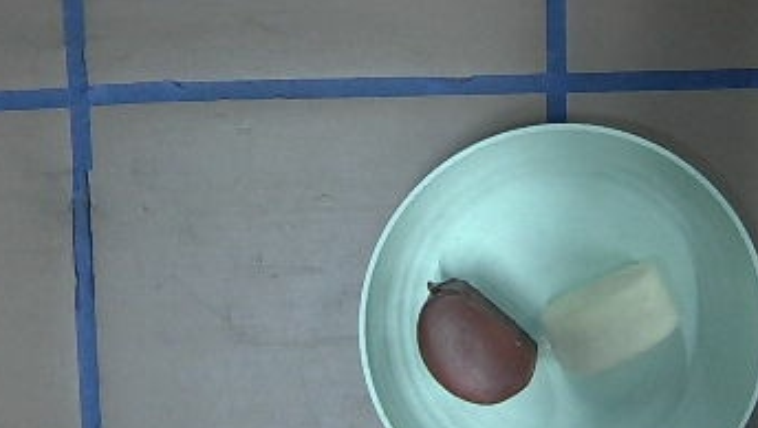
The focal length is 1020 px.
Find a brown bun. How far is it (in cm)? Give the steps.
Pixel: (479, 347)
Edge pixels: (423, 305), (521, 391)
Size in pixels = √((521 − 423)² + (391 − 305)²) = 130 px
Real size ≈ 6.1 cm
Distance from the camera = focal length × real size / size in pixels = 1020 × 6.1 / 130 = 47.9 cm
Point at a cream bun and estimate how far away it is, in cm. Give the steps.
Pixel: (611, 318)
Edge pixels: (552, 347), (668, 294)
Size in pixels = √((668 − 552)² + (347 − 294)²) = 128 px
Real size ≈ 6.1 cm
Distance from the camera = focal length × real size / size in pixels = 1020 × 6.1 / 128 = 48.6 cm
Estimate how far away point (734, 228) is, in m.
0.494
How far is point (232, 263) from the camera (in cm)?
52.1
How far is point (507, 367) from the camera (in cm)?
48.1
